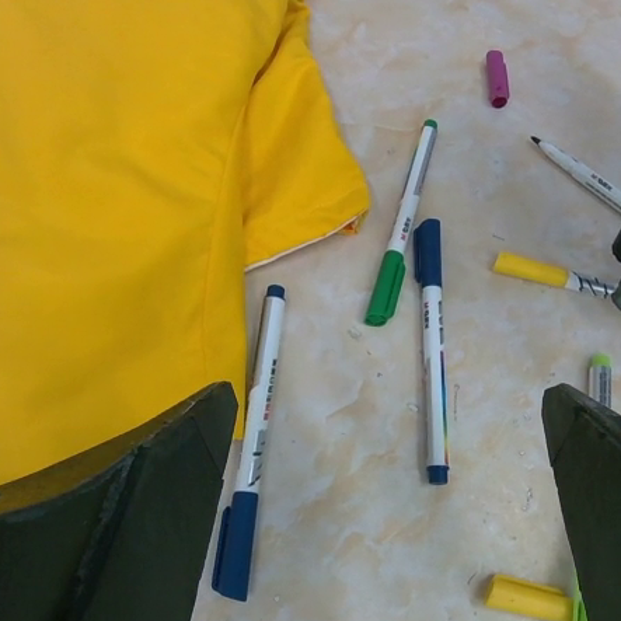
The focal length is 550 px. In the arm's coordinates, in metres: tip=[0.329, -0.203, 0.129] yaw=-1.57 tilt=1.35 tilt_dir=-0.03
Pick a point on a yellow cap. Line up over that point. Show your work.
Yellow cap: at (509, 264)
Spot straight below the gripper: (357, 484)
Offset right in the picture ≈ 0.079 m
Offset up in the picture ≈ 0.118 m
Picture right, in the arm's axes = (cos(yaw), sin(yaw)) = (cos(-1.57), sin(-1.57)) = (0.001, -1.000)
Picture up, in the arm's axes = (-sin(yaw), cos(yaw)) = (1.000, 0.001)
Move = offset right · picture right + offset up · picture up = 0.079 · (0.001, -1.000) + 0.118 · (1.000, 0.001) = (0.118, -0.079) m
New position = tip + move = (0.329, -0.203) + (0.118, -0.079) = (0.447, -0.282) m
Length of the move = √(0.118² + (-0.079)²) = 0.142 m
Lined up to begin with (within 0.02 m)? 0.142 ≥ 0.02, so no
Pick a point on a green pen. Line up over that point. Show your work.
Green pen: at (384, 299)
Spot straight below the gripper: (357, 484)
Offset right in the picture ≈ 0.010 m
Offset up in the picture ≈ 0.089 m
Picture right, in the arm's axes = (cos(yaw), sin(yaw)) = (cos(-1.57), sin(-1.57)) = (0.001, -1.000)
Picture up, in the arm's axes = (-sin(yaw), cos(yaw)) = (1.000, 0.001)
Move = offset right · picture right + offset up · picture up = 0.010 · (0.001, -1.000) + 0.089 · (1.000, 0.001) = (0.089, -0.010) m
New position = tip + move = (0.329, -0.203) + (0.089, -0.010) = (0.418, -0.213) m
Length of the move = √(0.089² + (-0.010)²) = 0.090 m
Lined up to begin with (within 0.02 m)? 0.090 ≥ 0.02, so no
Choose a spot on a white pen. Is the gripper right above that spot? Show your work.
White pen: at (237, 520)
Spot straight below the gripper: (357, 484)
Offset right in the picture ≈ -0.050 m
Offset up in the picture ≈ -0.019 m
Picture right, in the arm's axes = (cos(yaw), sin(yaw)) = (cos(-1.57), sin(-1.57)) = (0.001, -1.000)
Picture up, in the arm's axes = (-sin(yaw), cos(yaw)) = (1.000, 0.001)
Move = offset right · picture right + offset up · picture up = -0.050 · (0.001, -1.000) + (-0.019) · (1.000, 0.001) = (-0.019, 0.050) m
New position = tip + move = (0.329, -0.203) + (-0.019, 0.050) = (0.310, -0.153) m
Length of the move = √((-0.019)² + 0.050²) = 0.053 m
Lined up (within 0.02 m)? 0.053 ≥ 0.02, so no
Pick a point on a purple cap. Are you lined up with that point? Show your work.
Purple cap: at (496, 72)
Spot straight below the gripper: (357, 484)
Offset right in the picture ≈ 0.082 m
Offset up in the picture ≈ 0.266 m
Picture right, in the arm's axes = (cos(yaw), sin(yaw)) = (cos(-1.57), sin(-1.57)) = (0.001, -1.000)
Picture up, in the arm's axes = (-sin(yaw), cos(yaw)) = (1.000, 0.001)
Move = offset right · picture right + offset up · picture up = 0.082 · (0.001, -1.000) + 0.266 · (1.000, 0.001) = (0.266, -0.082) m
New position = tip + move = (0.329, -0.203) + (0.266, -0.082) = (0.595, -0.285) m
Length of the move = √(0.266² + (-0.082)²) = 0.278 m
Lined up (within 0.02 m)? 0.278 ≥ 0.02, so no
